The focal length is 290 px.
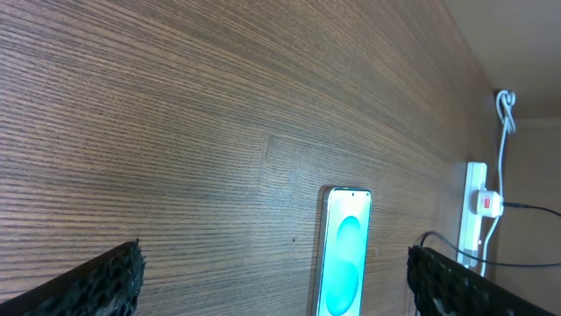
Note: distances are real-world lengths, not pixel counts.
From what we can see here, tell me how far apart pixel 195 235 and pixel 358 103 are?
20.2 cm

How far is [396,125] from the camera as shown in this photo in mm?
347

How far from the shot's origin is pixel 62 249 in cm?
12.6

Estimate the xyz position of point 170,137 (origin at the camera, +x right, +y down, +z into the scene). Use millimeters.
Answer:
(-62, -12, 158)

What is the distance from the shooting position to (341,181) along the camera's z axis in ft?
0.89

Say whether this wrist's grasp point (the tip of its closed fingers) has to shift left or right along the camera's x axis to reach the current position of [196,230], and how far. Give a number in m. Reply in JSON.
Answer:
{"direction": "left", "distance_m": 0.050}

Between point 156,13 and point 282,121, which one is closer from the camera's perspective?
point 156,13

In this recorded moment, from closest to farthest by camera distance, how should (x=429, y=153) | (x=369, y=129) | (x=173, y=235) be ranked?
(x=173, y=235) → (x=369, y=129) → (x=429, y=153)

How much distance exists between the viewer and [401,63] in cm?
34.8

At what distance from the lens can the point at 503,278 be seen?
811 mm

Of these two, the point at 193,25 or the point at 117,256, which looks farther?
the point at 193,25

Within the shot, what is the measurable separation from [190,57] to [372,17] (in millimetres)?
222

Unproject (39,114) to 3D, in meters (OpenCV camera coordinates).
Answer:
(-0.103, -0.019, 0.120)

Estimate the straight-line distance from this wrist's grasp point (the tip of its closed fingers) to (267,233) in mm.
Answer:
116

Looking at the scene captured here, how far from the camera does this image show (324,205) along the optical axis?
25.1cm

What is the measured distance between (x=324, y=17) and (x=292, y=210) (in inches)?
6.59

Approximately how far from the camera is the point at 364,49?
29.1cm

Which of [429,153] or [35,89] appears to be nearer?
[35,89]

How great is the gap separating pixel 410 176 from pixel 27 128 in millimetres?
384

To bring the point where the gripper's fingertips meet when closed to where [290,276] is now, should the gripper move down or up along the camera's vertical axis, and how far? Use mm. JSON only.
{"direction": "down", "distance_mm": 60}

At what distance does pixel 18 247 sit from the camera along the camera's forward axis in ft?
0.38

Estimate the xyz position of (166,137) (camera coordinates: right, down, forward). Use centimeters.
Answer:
(-6.3, -1.2, 15.7)

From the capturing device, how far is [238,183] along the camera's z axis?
191 mm

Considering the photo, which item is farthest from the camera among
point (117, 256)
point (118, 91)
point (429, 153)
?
point (429, 153)

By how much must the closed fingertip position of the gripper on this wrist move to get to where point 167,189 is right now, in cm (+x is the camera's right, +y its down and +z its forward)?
(-6.2, -1.7, 6.3)

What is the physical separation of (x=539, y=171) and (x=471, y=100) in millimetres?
460

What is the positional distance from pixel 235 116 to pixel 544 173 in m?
0.99
